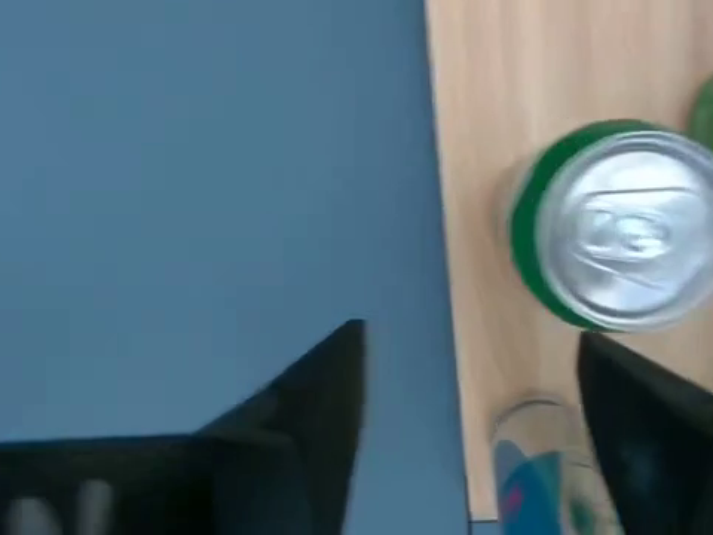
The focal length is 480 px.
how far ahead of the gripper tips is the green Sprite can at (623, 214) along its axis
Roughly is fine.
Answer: 41 millimeters
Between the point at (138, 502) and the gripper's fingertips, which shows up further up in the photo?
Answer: The gripper's fingertips
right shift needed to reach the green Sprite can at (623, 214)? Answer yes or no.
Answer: Yes
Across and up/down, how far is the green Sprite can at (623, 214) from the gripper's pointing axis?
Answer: Right: 46 millimeters, up: 21 millimeters
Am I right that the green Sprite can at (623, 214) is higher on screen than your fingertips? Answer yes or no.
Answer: Yes
